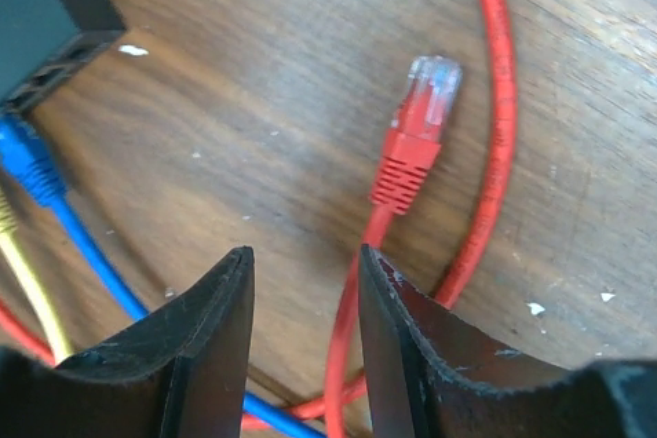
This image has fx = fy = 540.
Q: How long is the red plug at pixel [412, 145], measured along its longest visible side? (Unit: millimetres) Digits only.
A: 44
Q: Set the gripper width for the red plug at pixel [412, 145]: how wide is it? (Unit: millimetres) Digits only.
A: 14
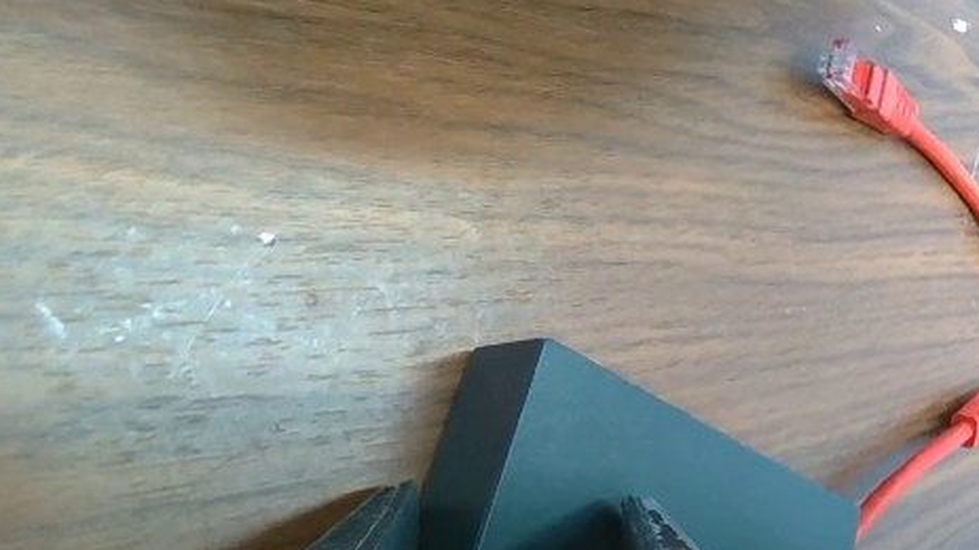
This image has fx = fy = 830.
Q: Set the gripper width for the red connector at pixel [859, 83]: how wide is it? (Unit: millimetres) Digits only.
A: 17
